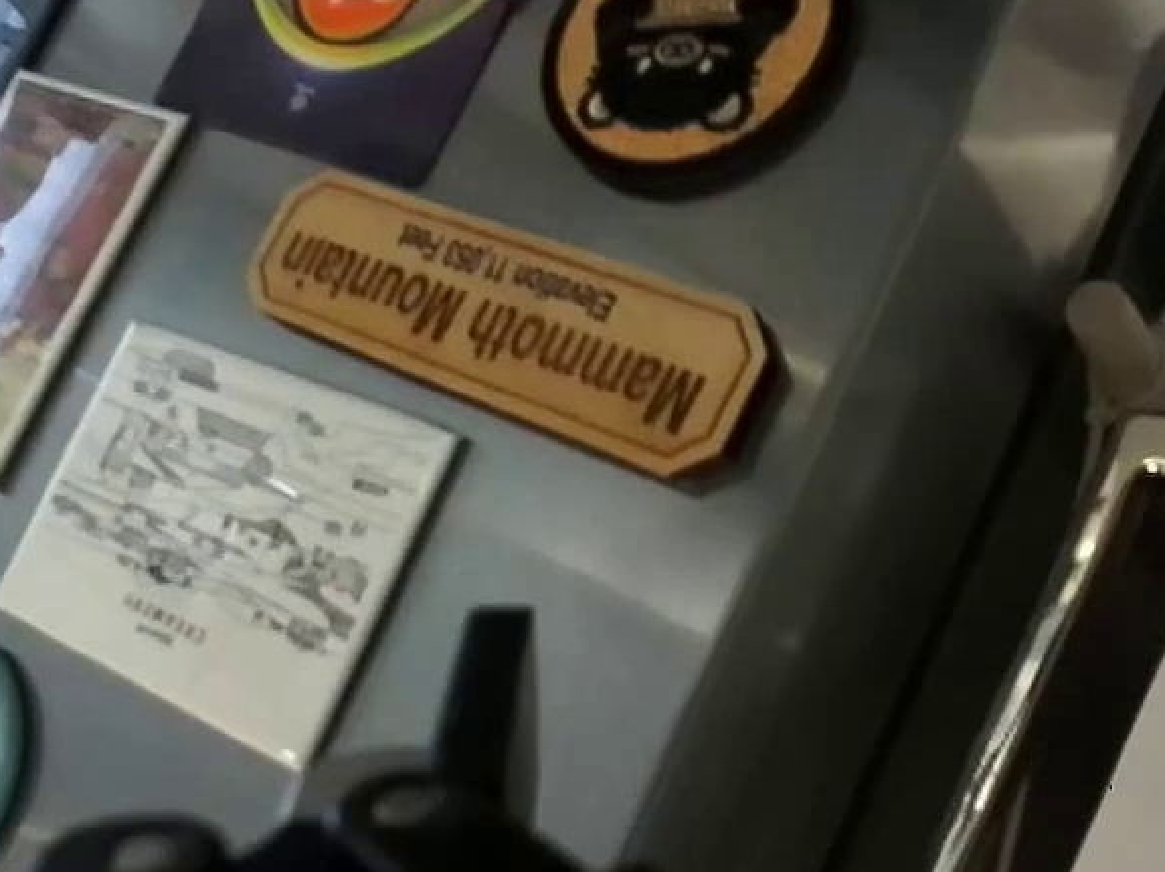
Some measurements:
Prompt: How much is the width of the brown wooden sign at x=511, y=323? [millimetres]
Response: 31mm

